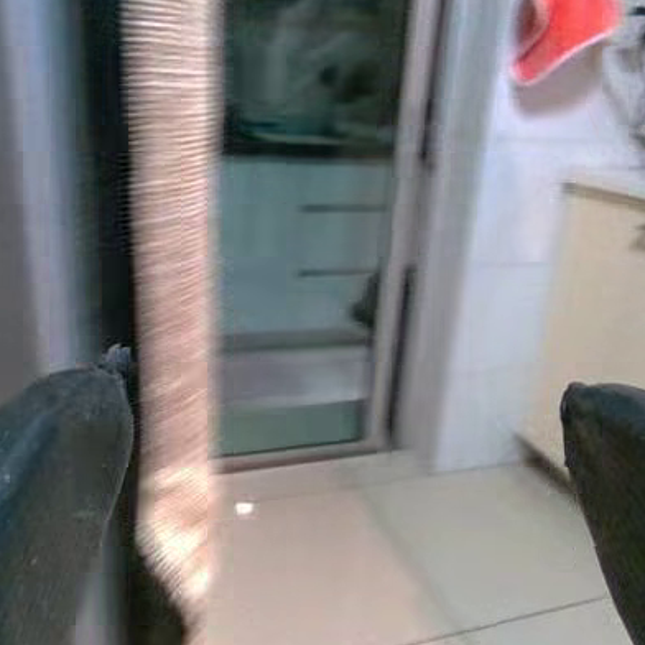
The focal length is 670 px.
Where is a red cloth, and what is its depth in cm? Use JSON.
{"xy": [570, 13], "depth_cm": 114.5}
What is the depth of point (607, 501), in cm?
8.6
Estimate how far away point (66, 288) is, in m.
0.17
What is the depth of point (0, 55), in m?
0.15
